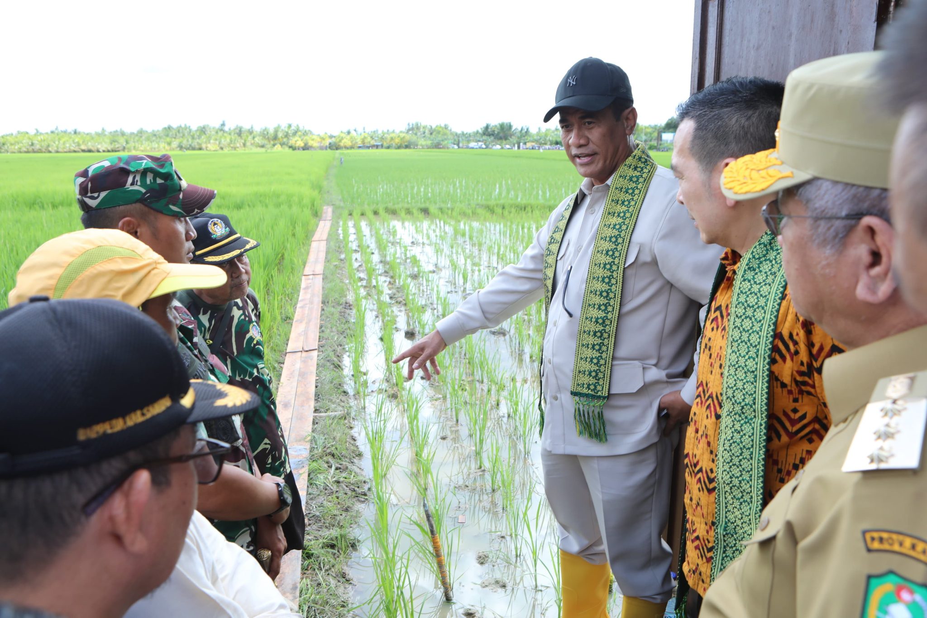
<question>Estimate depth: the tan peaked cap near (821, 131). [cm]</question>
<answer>79.6 cm or so.</answer>
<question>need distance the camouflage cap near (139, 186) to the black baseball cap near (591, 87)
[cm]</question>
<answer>Roughly 88.1 cm.</answer>
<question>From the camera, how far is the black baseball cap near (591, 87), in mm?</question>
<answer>Maybe 1564 mm.</answer>
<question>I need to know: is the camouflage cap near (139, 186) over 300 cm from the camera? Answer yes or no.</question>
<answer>no</answer>
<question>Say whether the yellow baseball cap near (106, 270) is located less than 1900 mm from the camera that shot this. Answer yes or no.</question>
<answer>yes</answer>
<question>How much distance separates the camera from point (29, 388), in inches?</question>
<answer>Point (29, 388) sits about 26.9 in away.</answer>
